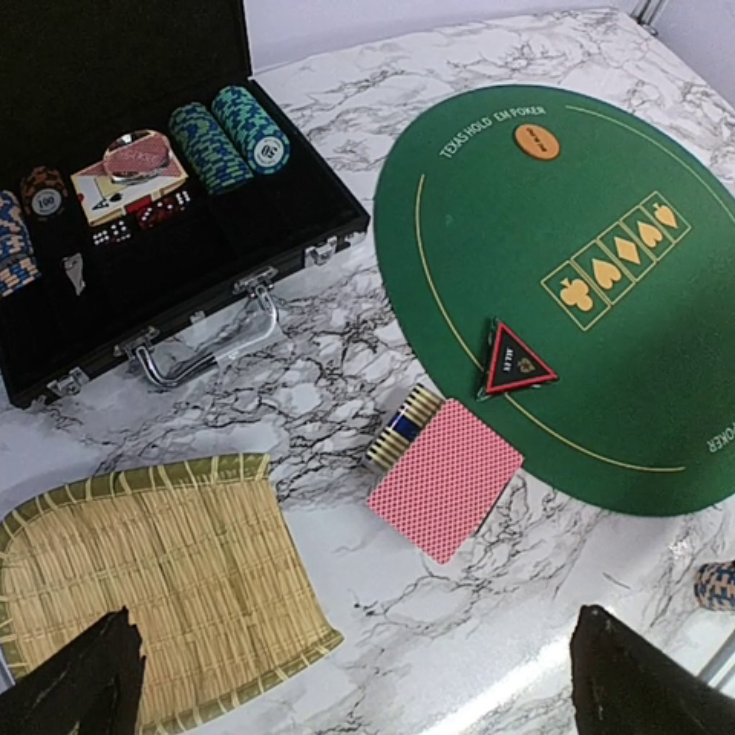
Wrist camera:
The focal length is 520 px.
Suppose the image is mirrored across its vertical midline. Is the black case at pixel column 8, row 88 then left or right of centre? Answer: Right
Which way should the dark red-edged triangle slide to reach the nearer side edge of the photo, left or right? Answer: Right
